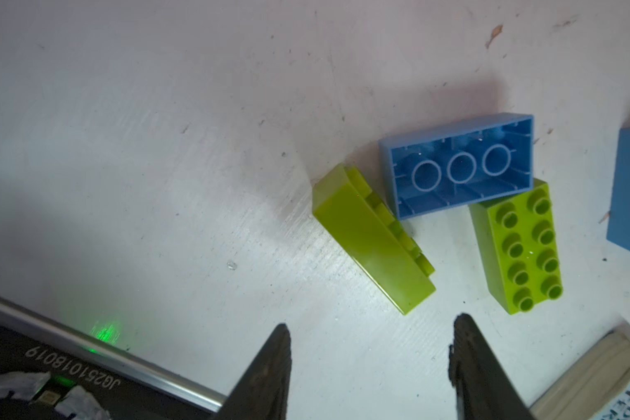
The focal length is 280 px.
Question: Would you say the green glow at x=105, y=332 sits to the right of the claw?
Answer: no

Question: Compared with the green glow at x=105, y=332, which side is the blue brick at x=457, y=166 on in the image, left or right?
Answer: right

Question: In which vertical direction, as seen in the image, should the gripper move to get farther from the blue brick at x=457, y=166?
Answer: down

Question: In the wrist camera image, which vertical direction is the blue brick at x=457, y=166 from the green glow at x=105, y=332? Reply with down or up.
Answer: up

